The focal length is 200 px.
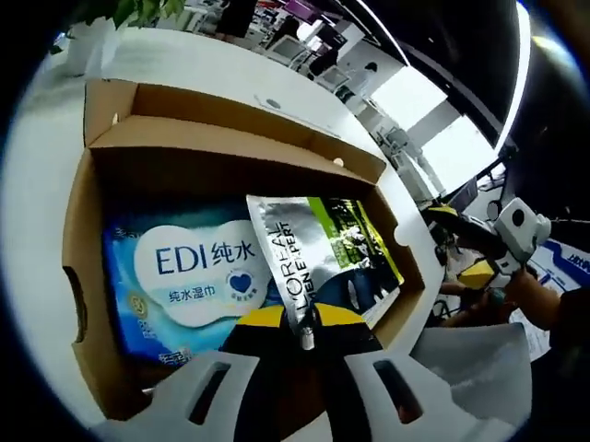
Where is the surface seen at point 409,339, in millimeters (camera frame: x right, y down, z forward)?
(208, 229, 279)

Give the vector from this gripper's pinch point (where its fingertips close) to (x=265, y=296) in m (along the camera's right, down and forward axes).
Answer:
(-0.025, 0.008, 0.015)

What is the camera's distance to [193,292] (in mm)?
109

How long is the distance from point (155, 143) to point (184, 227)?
65mm

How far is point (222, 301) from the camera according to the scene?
0.119 m

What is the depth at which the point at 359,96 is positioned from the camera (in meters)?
3.588

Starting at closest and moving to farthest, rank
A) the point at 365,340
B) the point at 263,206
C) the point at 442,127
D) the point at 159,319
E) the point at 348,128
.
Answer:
the point at 365,340, the point at 159,319, the point at 263,206, the point at 348,128, the point at 442,127

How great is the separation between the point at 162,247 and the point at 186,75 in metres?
0.388

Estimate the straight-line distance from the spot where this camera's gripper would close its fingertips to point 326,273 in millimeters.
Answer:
30

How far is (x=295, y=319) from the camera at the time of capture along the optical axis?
0.114m

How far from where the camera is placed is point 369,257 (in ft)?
0.599

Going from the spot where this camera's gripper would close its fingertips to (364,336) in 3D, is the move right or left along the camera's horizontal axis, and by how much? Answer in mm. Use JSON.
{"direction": "right", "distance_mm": 29}

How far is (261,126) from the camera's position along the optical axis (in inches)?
10.33

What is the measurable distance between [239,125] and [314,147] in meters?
0.139

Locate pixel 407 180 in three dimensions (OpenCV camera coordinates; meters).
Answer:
(1.513, -0.555, 2.444)

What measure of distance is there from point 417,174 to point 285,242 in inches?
92.80

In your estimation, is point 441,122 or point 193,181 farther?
point 441,122

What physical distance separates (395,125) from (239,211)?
538.1cm

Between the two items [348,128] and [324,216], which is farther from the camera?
[348,128]

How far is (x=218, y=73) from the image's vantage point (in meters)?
0.343

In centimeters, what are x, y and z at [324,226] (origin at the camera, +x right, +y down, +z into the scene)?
(2.0, 0.5, 17.1)

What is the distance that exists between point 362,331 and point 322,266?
0.242 ft

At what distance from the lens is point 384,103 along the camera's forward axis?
4.459m

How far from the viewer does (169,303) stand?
0.096 m

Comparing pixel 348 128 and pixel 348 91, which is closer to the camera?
pixel 348 128

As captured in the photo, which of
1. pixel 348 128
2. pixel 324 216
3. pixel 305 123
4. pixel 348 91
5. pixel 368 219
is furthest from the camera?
pixel 348 91

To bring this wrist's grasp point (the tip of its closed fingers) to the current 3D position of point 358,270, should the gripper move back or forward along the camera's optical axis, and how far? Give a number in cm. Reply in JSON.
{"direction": "forward", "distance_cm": 3.9}
